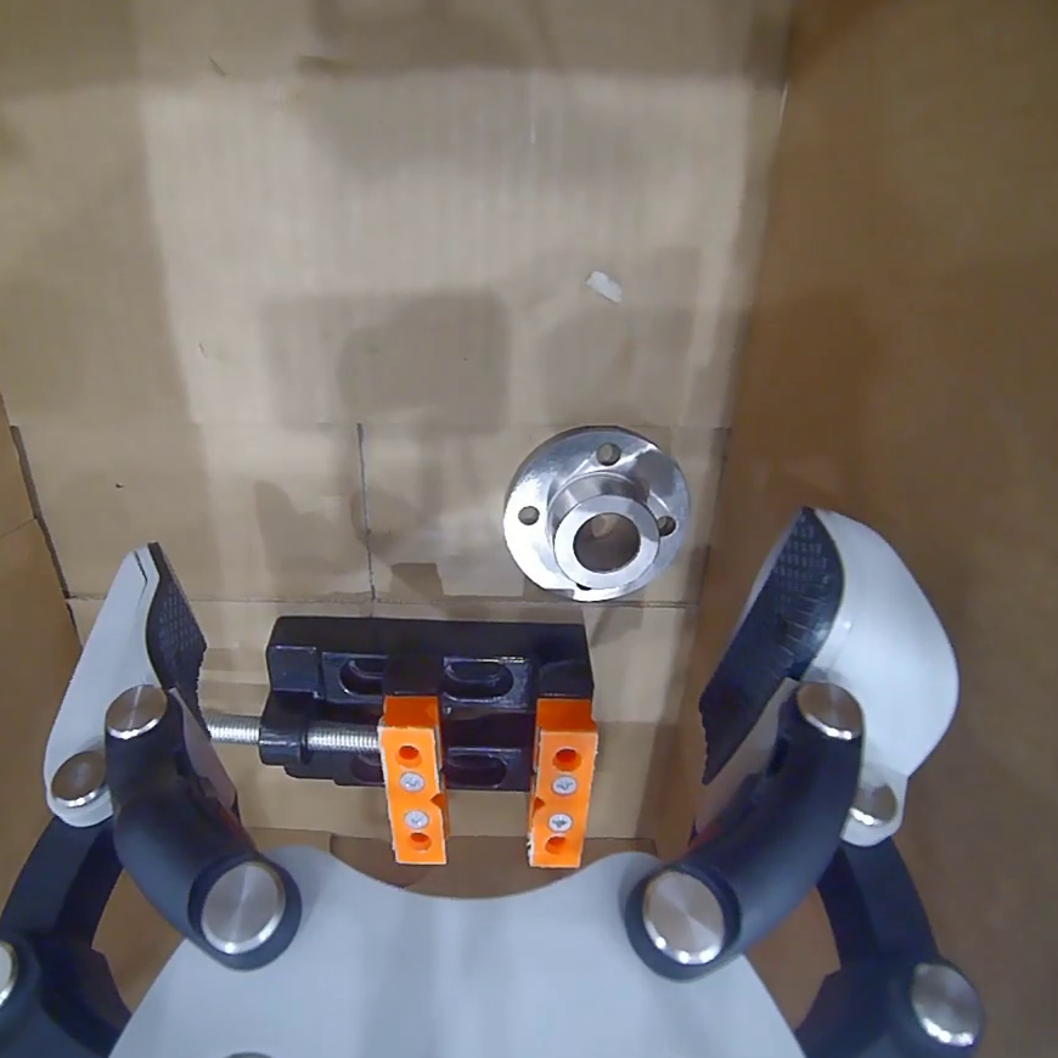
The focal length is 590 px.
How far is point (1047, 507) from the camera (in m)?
0.075
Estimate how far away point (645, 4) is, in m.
0.136
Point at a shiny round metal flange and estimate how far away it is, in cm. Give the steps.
Location: (596, 527)
Endpoints: (505, 513), (688, 513)
Size in the image = 688 - 505 = 183 px
Physical size ≈ 5.6 cm
Depth = focal length * physical size / size in the image = 590 * 5.6 / 183 = 18.1 cm
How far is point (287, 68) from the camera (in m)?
0.143
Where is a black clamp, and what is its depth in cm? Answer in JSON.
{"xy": [429, 681], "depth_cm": 18.2}
